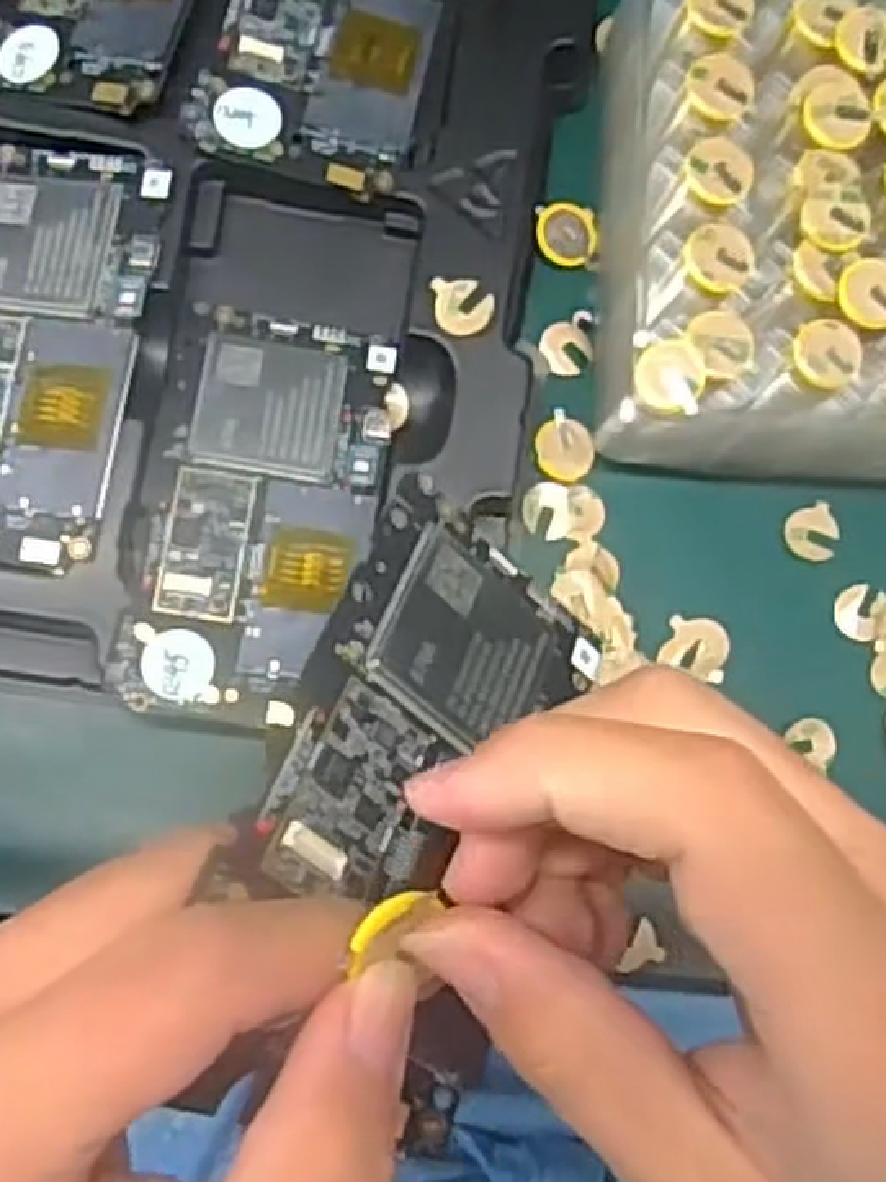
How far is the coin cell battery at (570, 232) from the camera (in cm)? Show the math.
Opposite edges: (565, 201), (565, 271)
True size: about 2.2 cm
Apparent size = 271 - 201 = 70 px
Focal length: about 1210 px
Distance from the camera = focal length * true size / apparent size = 1210 * 2.2 / 70 = 38.0 cm
